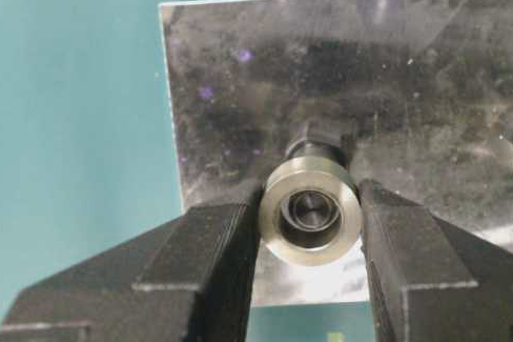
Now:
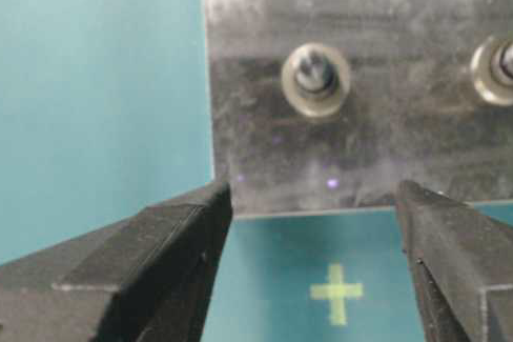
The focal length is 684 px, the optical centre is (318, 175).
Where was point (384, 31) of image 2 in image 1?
[400, 86]
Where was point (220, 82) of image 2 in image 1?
[192, 149]
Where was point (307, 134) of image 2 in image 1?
hidden
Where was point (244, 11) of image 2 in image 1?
[219, 58]
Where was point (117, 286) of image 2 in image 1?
on the gripper
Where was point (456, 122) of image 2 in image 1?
[487, 200]
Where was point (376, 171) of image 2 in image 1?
hidden
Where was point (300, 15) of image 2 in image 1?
[292, 64]
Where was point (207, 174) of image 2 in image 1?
hidden
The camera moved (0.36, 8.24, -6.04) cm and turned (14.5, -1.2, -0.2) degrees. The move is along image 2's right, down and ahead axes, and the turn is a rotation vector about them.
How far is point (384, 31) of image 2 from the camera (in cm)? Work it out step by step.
Match in image 1: (400, 86)
Lens distortion: small
Without the rotation = (400, 86) rotated by (-14.5, 1.2, 0.2) degrees = (415, 260)
Parallax in y = 260 − 31 = 229 px
Pixels from centre = 260 − 175 = 85 px
Depth = (focal length × move down − pixels from centre × move ahead) / parallax = (684 × 8.24 − 85 × (-6.04)) / 229 = (5636.16 − (-513.4)) / 229 = 6149.56 / 229 = 26.9 cm
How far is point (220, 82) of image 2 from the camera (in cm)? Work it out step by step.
Match in image 1: (192, 149)
Lens distortion: small
Without the rotation = (192, 149) rotated by (-14.5, 1.2, 0.2) degrees = (204, 324)
Parallax in y = 324 − 82 = 242 px
Pixels from centre = 324 − 175 = 149 px
Depth = (focal length × move down − pixels from centre × move ahead) / parallax = (684 × 8.24 − 149 × (-6.04)) / 242 = (5636.16 − (-899.96)) / 242 = 6536.12 / 242 = 27.0 cm
